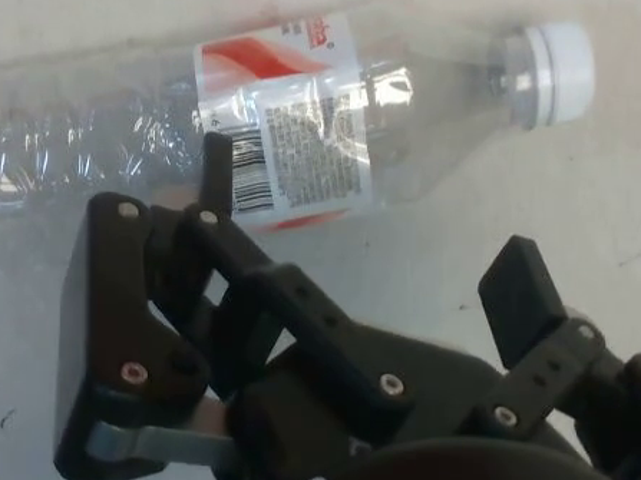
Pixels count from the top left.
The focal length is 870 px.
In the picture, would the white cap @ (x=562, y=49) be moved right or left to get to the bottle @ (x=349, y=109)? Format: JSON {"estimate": "left"}
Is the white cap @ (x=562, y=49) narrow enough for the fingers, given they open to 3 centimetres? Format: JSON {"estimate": true}
